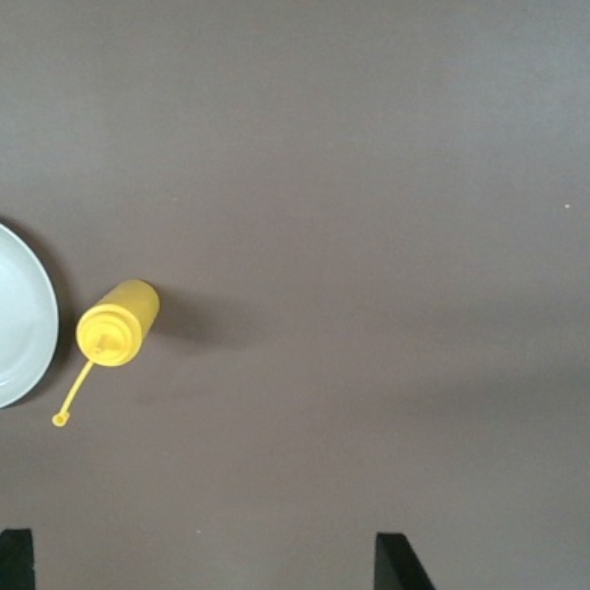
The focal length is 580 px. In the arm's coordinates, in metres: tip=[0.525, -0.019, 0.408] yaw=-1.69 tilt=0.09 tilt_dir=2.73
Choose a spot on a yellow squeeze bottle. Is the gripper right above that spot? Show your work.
Yellow squeeze bottle: pixel (112, 330)
Spot straight below the gripper: (242, 310)
Gap right in the picture ≈ -0.091 m
Gap up in the picture ≈ 0.010 m, after correcting for the viewing angle (in raw pixels, the point is below the landing spot)
Picture right, in the arm's axes = (cos(yaw), sin(yaw)) = (cos(-1.69), sin(-1.69)) = (-0.119, -0.993)
Picture up, in the arm's axes = (-sin(yaw), cos(yaw)) = (0.993, -0.119)
Move = gap right * picture right + gap up * picture up = -0.091 * (-0.119, -0.993) + 0.010 * (0.993, -0.119) = (0.021, 0.089) m
Goal = tip + move = (0.525, -0.019) + (0.021, 0.089) = (0.546, 0.070) m
Distance to move = sqrt(0.021^2 + 0.089^2) = 0.091 m
Lined up (within 0.02 m)? 0.091 >= 0.02, so no
